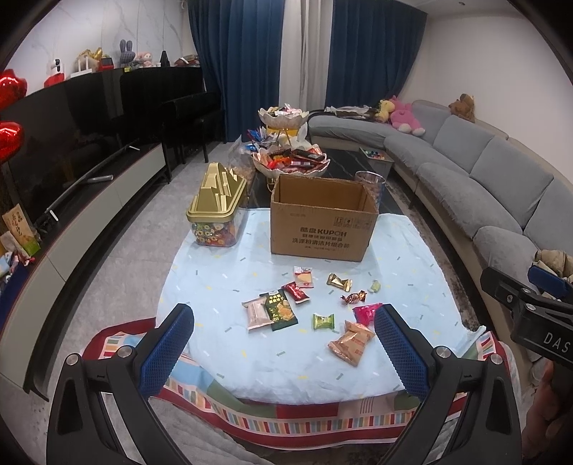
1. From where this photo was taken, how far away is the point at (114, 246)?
Its depth is about 113.6 cm.
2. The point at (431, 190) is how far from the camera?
I'd estimate 113.9 cm.
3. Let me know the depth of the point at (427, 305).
I'd estimate 43.5 cm.
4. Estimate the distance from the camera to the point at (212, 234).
Roughly 54.7 cm.
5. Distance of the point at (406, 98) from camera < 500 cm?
Yep.
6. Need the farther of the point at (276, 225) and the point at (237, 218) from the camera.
The point at (237, 218) is deeper.
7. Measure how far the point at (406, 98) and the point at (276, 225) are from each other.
~311.9 cm
